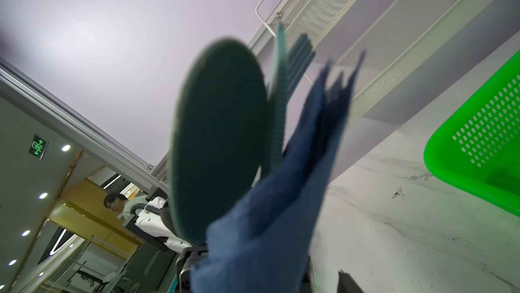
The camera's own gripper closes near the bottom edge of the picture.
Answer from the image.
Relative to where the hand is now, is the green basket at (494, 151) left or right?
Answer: right
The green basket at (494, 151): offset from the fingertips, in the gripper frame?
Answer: right by 33.2 cm; down by 2.3 cm; forward by 21.5 cm
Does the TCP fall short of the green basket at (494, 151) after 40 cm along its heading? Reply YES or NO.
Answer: NO
